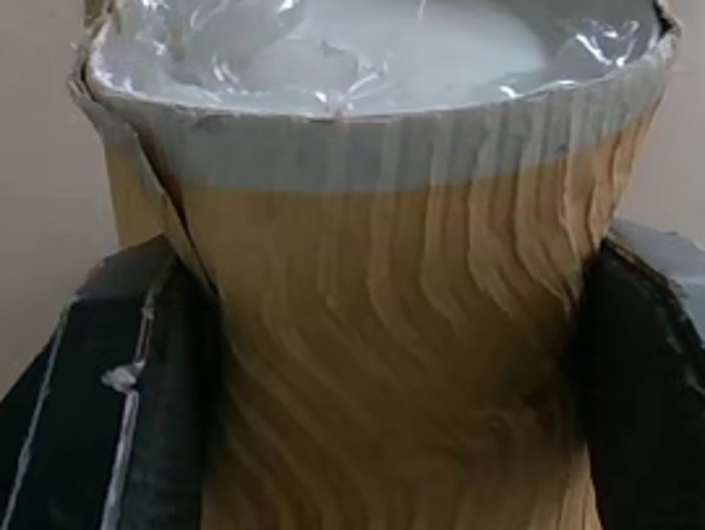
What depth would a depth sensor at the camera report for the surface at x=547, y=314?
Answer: 85 mm.
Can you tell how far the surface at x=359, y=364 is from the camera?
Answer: 81 mm.
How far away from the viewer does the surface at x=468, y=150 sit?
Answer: 74 mm.
